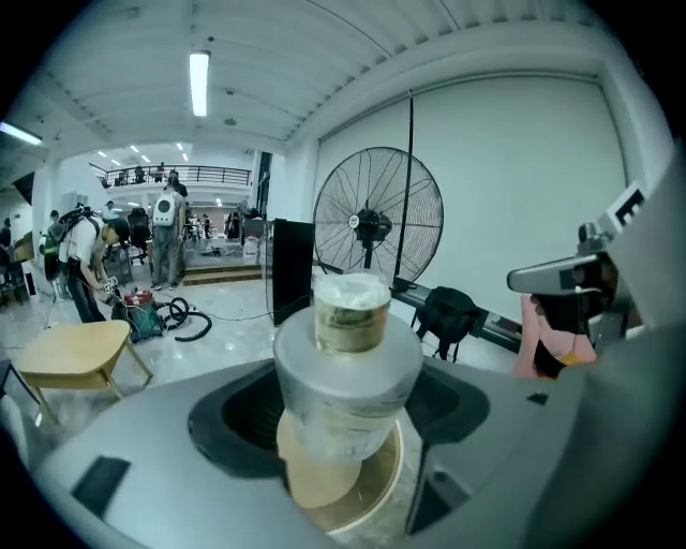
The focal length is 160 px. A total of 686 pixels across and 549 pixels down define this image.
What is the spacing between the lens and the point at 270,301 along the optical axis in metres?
1.700

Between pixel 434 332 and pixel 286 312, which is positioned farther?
pixel 286 312

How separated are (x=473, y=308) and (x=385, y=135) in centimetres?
194.4

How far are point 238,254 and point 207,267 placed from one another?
1.082m

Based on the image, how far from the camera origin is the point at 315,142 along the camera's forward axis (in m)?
2.465

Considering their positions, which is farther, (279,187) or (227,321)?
(279,187)

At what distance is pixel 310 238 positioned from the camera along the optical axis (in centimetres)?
160.3

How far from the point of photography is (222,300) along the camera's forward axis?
2015 mm

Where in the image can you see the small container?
[345, 322]

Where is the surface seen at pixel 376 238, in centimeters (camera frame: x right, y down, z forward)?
(19.2, -19.1, 86.0)

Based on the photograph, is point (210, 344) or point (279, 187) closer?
point (210, 344)

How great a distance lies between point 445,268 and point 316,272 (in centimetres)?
180.4

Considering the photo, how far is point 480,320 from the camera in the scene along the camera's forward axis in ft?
3.390

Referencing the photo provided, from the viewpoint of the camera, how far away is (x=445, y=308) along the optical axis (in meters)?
1.035

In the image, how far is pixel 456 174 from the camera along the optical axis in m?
1.027

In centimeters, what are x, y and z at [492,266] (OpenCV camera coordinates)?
(108.4, -5.1, 91.4)

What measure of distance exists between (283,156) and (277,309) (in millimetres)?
3767

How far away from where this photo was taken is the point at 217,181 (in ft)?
18.765
